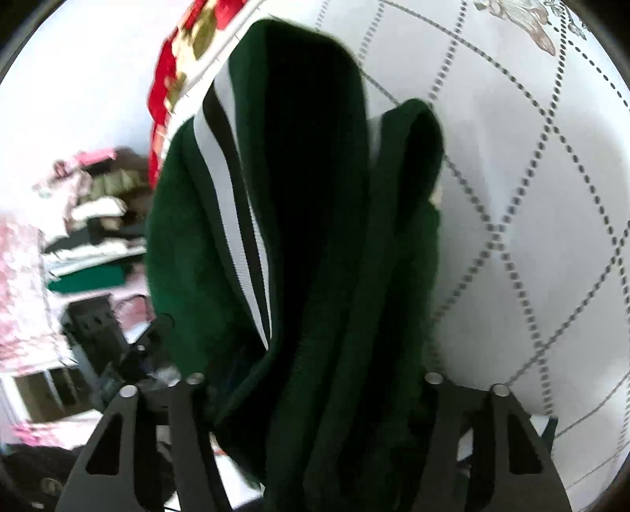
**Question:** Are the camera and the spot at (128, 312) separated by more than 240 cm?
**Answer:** no

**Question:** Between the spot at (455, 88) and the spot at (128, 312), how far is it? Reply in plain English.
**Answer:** That's roughly 192.5 cm.

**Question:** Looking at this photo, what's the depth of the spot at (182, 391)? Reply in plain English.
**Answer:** The spot at (182, 391) sits about 6.7 cm away.

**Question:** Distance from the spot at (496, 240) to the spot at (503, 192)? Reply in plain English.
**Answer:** My estimate is 2.2 cm.

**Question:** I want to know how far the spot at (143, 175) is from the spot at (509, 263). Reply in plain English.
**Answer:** It comes to 214.3 cm.

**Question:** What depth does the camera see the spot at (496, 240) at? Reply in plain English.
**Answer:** Approximately 8.6 cm.

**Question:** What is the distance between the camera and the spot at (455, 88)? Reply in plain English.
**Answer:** Looks like 7.8 cm.

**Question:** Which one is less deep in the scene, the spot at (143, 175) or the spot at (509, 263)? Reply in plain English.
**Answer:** Should be the spot at (509, 263).

